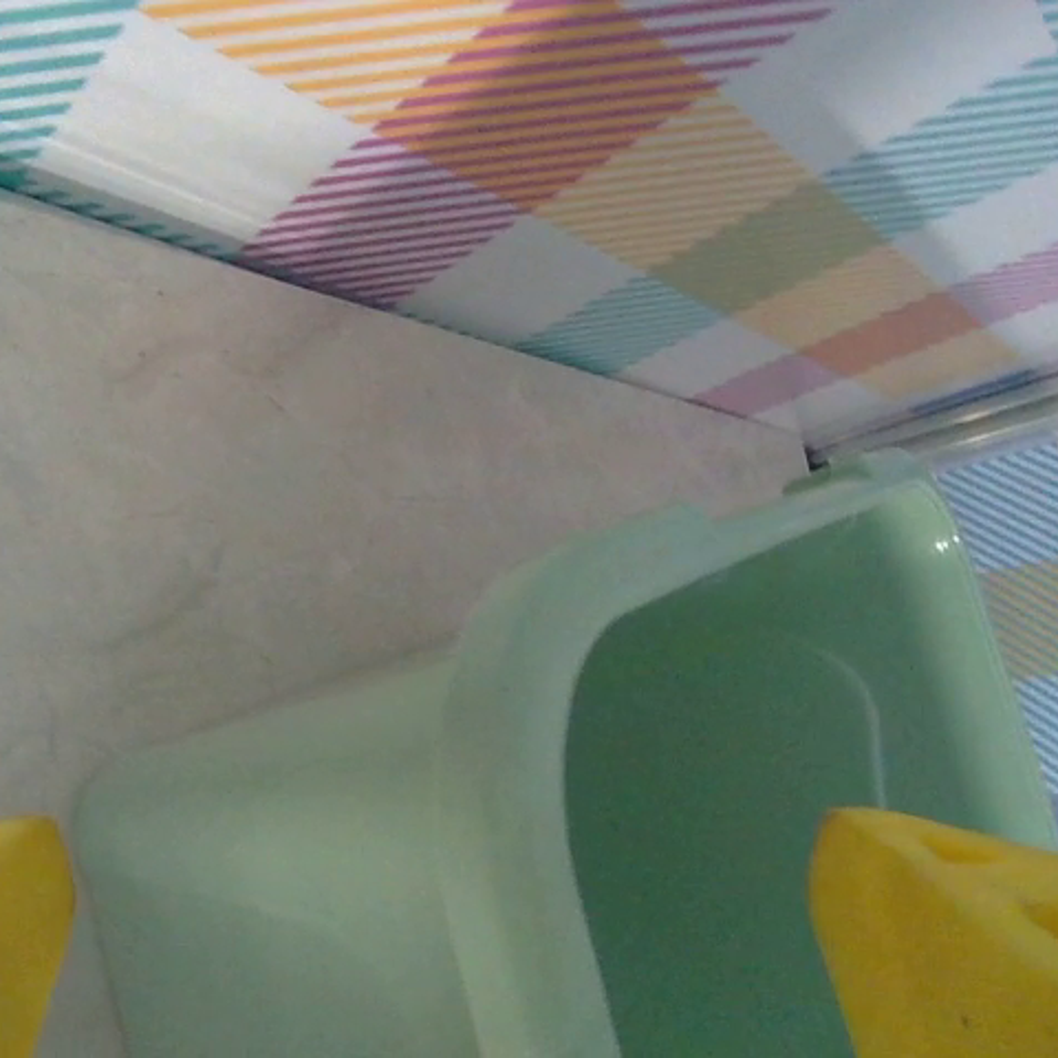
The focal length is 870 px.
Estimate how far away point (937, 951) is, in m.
0.07
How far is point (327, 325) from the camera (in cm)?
37.6
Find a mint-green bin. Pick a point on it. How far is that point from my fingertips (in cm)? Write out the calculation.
Where the fingertips would meet: pixel (437, 859), depth: about 9.3 cm
Mint-green bin: pixel (519, 843), depth: about 10.7 cm
Forward = object depth - fingertip depth = 10.7 - 9.3 = 1.4 cm
Right of the fingertips: about 1.0 cm
Down from the fingertips: about 0.3 cm
Distance = sqrt(forward^2 + right^2 + down^2) = sqrt(1.4^2 + 1.0^2 + 0.3^2) = 1.7 cm
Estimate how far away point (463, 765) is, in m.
0.11
